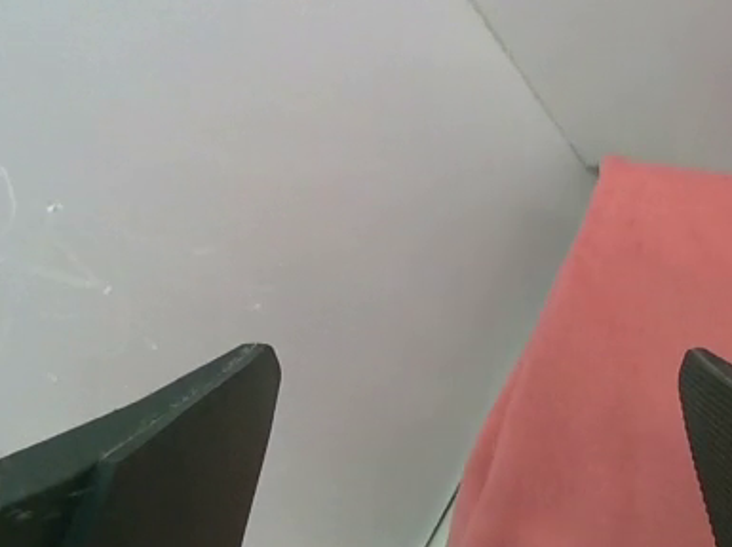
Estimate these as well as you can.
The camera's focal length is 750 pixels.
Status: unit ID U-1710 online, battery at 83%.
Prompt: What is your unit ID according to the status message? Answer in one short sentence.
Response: My unit ID is U-1710.

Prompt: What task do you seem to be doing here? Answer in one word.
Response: Grasping

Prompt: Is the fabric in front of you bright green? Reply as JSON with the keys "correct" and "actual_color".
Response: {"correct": false, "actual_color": "pinkish red"}

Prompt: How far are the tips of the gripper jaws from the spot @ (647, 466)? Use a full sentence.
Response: The spot @ (647, 466) is located 12.8 centimetres from the end effector's fingertips.

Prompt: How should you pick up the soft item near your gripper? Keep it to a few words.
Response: Pinch a loose fold gently.

